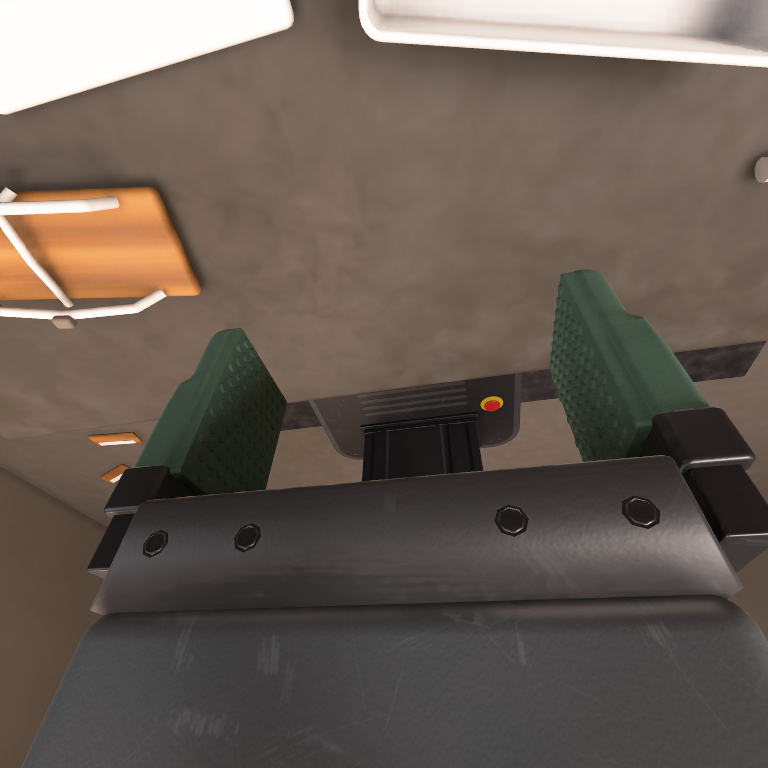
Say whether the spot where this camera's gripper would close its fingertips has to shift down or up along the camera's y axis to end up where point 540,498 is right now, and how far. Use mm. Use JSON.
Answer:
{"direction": "down", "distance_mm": 29}

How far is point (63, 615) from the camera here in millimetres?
1779

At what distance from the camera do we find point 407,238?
31.1 cm

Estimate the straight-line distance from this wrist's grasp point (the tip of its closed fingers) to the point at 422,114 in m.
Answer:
0.199

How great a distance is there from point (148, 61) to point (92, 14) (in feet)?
0.095

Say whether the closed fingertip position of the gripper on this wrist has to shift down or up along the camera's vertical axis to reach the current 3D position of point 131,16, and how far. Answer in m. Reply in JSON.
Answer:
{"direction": "up", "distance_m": 0.184}

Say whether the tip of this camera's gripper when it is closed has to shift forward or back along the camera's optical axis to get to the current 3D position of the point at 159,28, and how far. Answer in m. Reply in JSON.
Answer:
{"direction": "forward", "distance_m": 0.084}

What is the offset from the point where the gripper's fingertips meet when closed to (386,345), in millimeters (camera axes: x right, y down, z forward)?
(-3, -26, 263)

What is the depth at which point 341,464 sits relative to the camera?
1541 mm

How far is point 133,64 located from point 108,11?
0.88 inches

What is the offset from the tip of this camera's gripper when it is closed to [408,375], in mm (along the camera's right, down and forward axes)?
(21, 3, 294)

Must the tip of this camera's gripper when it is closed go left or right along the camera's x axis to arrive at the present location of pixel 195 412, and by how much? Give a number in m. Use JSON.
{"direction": "left", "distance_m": 0.054}

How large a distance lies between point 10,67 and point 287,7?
16.6cm

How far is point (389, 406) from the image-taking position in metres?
0.876

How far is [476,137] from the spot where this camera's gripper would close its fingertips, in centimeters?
20.4

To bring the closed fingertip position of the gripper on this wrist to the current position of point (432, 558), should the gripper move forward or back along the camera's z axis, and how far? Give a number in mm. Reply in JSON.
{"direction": "back", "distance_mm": 72}

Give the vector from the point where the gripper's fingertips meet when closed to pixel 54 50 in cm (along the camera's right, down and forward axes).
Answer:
(-19.0, -17.5, 9.2)

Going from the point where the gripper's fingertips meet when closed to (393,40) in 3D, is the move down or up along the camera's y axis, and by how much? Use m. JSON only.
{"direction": "up", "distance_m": 0.140}

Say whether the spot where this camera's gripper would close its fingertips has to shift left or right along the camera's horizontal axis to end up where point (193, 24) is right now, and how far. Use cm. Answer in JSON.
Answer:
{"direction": "left", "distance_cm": 10.8}

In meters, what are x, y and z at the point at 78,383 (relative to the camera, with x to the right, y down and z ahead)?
(-0.343, -0.001, 0.447)
